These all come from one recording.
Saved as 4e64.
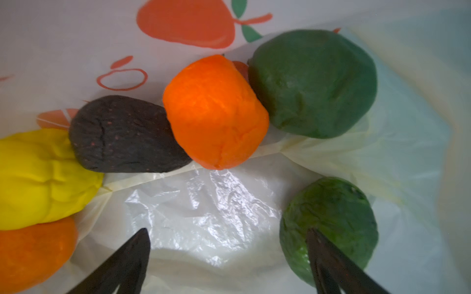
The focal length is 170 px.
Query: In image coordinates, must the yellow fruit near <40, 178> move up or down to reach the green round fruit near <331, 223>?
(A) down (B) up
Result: A
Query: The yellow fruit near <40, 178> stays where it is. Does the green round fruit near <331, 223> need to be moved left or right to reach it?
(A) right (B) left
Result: B
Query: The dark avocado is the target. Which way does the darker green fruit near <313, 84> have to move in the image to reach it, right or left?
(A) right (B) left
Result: B
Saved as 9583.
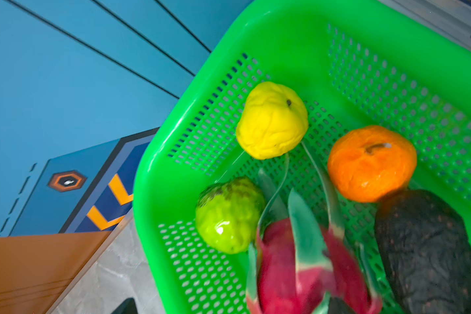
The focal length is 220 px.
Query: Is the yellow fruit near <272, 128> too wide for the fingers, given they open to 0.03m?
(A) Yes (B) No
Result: A
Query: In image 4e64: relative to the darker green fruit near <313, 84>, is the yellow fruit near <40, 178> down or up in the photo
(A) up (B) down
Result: B
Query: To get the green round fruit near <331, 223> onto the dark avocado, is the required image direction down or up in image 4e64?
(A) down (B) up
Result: B
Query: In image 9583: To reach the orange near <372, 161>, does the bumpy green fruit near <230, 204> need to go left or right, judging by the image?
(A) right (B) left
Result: A
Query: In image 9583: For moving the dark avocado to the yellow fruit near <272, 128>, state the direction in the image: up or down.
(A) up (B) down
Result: A
